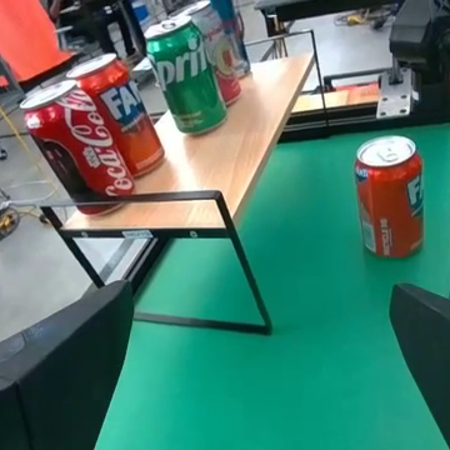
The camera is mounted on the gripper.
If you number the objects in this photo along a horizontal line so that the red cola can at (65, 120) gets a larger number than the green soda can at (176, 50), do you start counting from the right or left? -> right
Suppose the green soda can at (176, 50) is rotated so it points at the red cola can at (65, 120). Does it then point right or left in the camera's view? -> left
